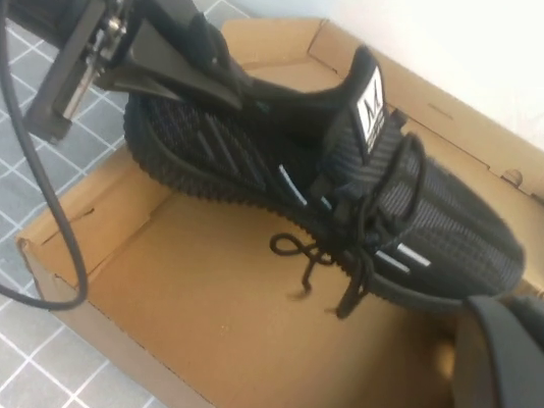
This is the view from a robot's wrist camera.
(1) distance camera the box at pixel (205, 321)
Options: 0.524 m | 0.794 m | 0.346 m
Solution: 0.524 m
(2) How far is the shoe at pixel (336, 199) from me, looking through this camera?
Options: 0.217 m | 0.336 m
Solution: 0.336 m
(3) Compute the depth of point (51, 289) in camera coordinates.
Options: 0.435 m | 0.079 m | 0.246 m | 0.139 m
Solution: 0.435 m
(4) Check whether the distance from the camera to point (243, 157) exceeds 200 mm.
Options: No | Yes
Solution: Yes
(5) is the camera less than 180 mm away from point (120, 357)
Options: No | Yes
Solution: No
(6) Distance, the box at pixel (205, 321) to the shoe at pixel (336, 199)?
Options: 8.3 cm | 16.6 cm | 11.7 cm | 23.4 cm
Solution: 23.4 cm
